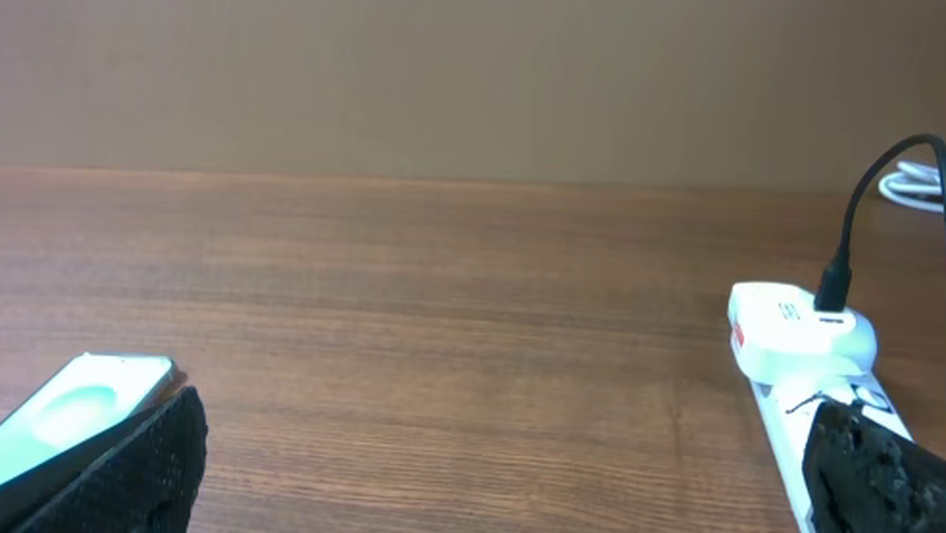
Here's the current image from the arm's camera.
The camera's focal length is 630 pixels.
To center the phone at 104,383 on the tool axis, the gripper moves 236 mm to the left and 176 mm down.
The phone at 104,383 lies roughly 362 mm from the fingertips.
